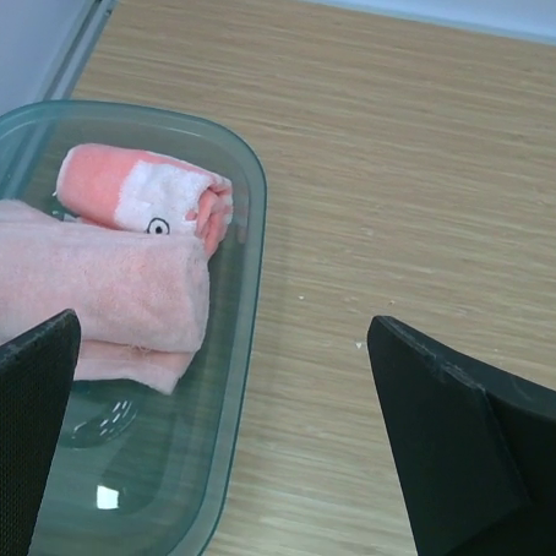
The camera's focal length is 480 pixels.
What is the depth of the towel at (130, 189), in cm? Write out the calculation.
Actual size ≈ 15.0 cm
Edges: (61, 170), (231, 218)
Size in the image = √((231 − 61)² + (218 − 170)²) = 177 px
Depth = focal length × actual size ÷ size in the image = 480 × 15.0 ÷ 177 = 40.7 cm
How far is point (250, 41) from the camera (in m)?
0.568
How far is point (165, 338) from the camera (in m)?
0.330
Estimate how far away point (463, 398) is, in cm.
9.1
